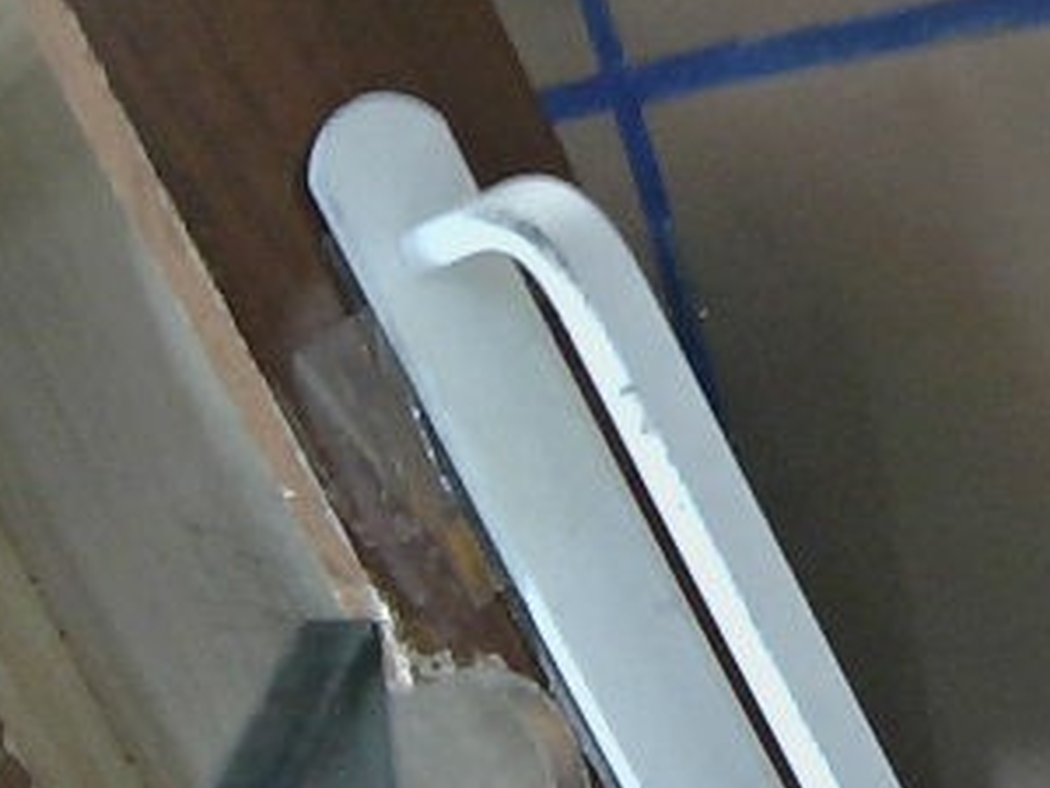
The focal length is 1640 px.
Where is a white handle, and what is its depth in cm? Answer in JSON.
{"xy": [463, 327], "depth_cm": 24.8}
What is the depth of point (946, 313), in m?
0.39
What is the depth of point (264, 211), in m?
0.24
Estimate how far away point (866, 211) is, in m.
0.39
